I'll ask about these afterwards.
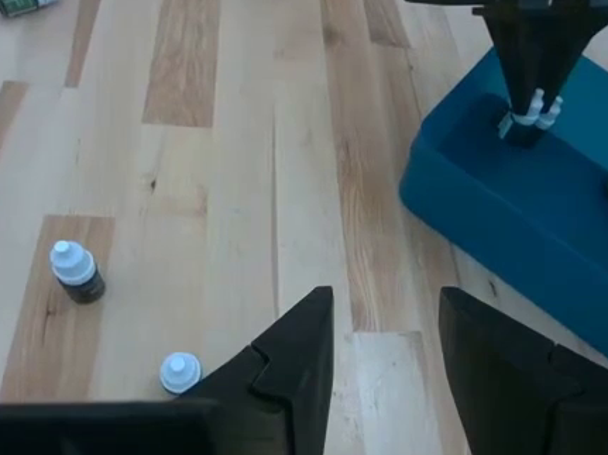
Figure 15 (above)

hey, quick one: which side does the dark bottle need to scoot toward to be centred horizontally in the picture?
Right.
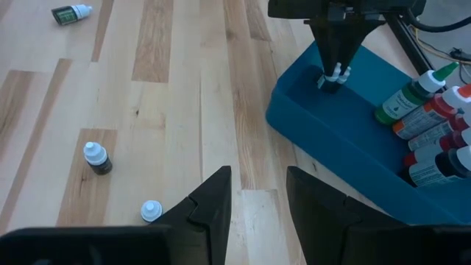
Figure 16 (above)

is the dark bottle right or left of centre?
Left.
